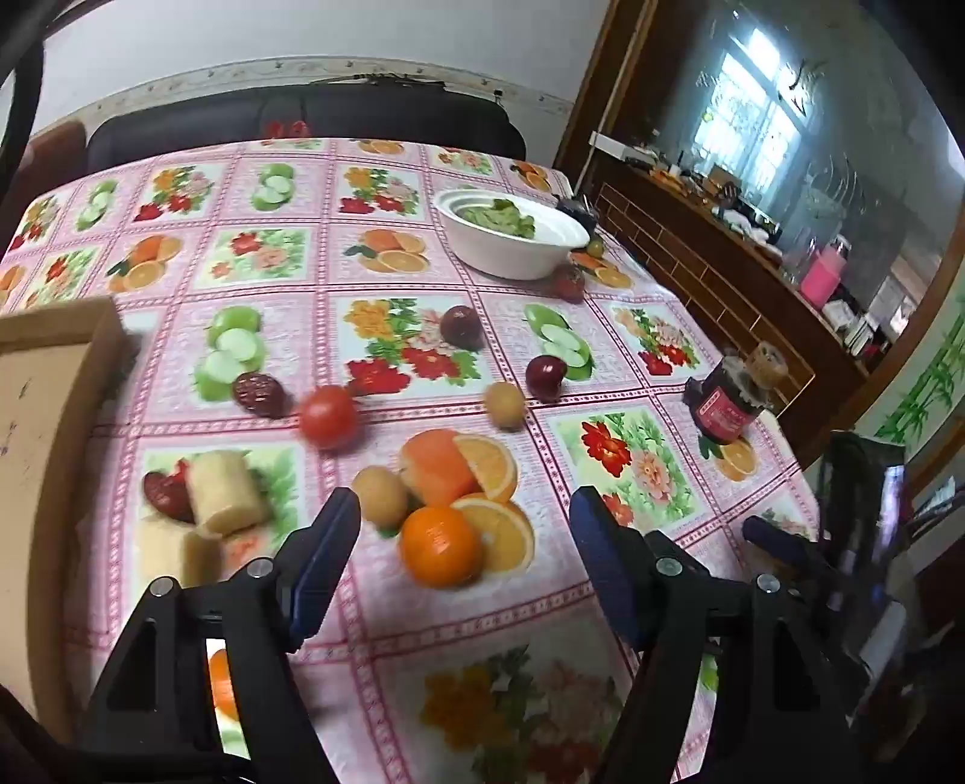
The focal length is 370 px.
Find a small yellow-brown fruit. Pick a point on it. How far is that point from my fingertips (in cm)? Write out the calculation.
Where the fingertips would meet: at (462, 492), depth ~ 13.1 cm
Small yellow-brown fruit: at (504, 401), depth ~ 18.7 cm
Ahead = object depth - fingertip depth = 18.7 - 13.1 = 5.6 cm
Right of the fingertips ~ 2.1 cm
Down from the fingertips ~ -3.2 cm
Straight-line distance = sqrt(ahead**2 + right**2 + down**2) = sqrt(5.6**2 + 2.1**2 + (-3.2)**2) = 6.8 cm
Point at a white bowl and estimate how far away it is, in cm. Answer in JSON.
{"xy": [490, 251], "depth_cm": 25.4}
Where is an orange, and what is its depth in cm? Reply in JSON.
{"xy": [440, 548], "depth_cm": 12.3}
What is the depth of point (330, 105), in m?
0.910
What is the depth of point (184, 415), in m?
0.165
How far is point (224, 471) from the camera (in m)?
0.136
